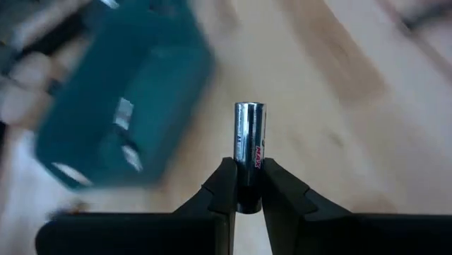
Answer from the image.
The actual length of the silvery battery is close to 47 mm.
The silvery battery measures 13 mm across.
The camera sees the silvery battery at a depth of 96 mm.
